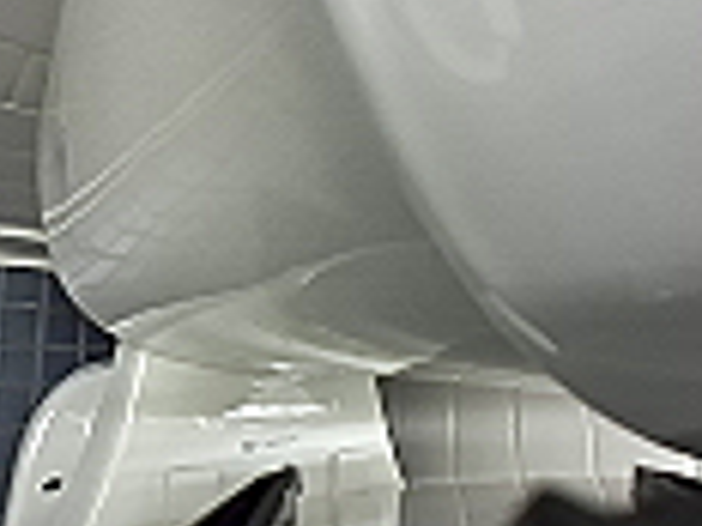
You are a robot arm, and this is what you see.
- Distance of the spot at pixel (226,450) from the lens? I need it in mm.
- Roughly 416 millimeters.
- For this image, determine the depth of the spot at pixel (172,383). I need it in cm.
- Roughly 40.5 centimeters.
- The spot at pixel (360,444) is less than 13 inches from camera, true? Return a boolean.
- False
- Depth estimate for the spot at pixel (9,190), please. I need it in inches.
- Roughly 21.6 inches.
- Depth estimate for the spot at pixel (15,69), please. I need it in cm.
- Roughly 36.2 centimeters.
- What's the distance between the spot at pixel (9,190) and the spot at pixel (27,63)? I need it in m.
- Roughly 0.239 meters.
